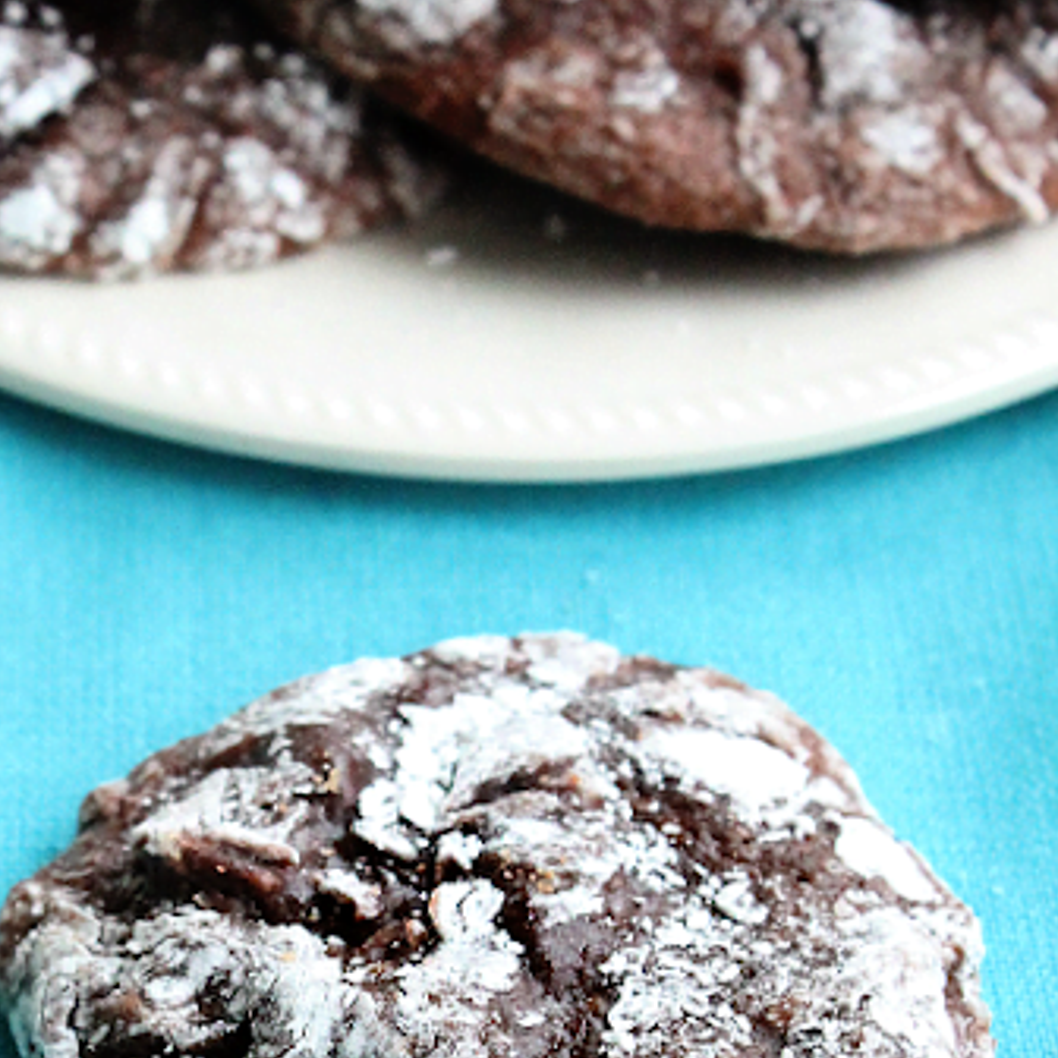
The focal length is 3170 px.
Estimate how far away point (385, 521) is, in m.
0.293
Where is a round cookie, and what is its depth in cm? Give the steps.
Location: (505, 996)
Edges: (4, 939), (987, 1043)
Size in the image = sqrt((987 - 4)^2 + (1043 - 939)^2) = 988 px
Actual size ≈ 7.4 cm
Distance from the camera = focal length * actual size / size in the image = 3170 * 7.4 / 988 = 23.7 cm
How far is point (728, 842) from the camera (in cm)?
24.7
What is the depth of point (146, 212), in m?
0.294
